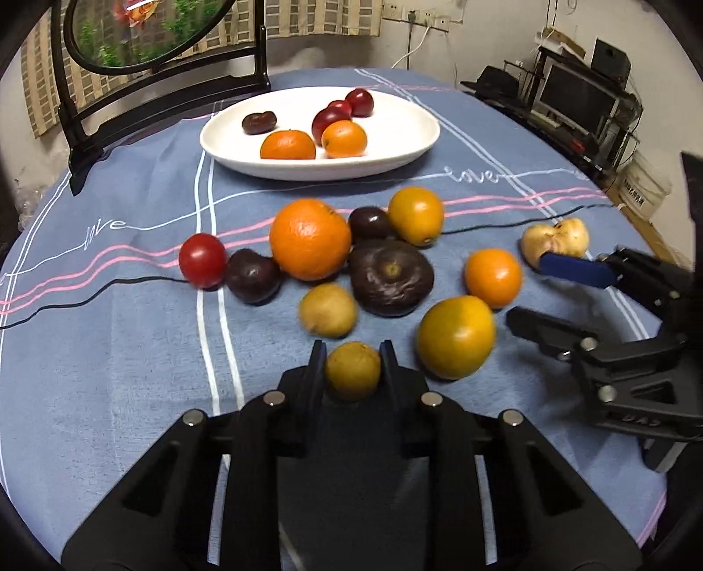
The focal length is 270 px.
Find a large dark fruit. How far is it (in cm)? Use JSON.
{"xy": [391, 276], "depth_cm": 13.9}
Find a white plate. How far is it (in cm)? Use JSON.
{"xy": [401, 129], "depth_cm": 28.2}
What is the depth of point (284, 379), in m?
0.093
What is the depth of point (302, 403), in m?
0.078
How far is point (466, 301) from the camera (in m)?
0.117
